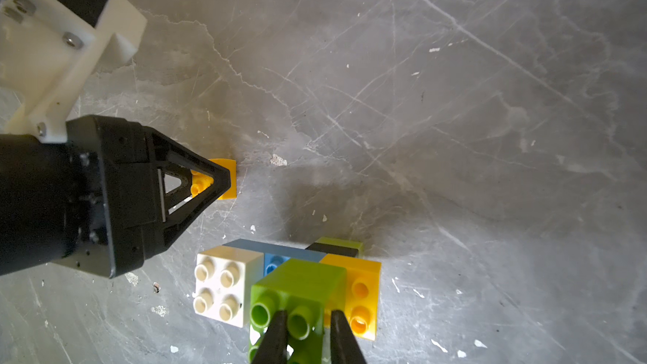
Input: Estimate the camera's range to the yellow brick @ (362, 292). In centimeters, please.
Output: Approx. 11.2 cm
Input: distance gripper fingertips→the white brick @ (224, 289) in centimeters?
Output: Approx. 5.0 cm
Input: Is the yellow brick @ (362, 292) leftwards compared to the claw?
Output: No
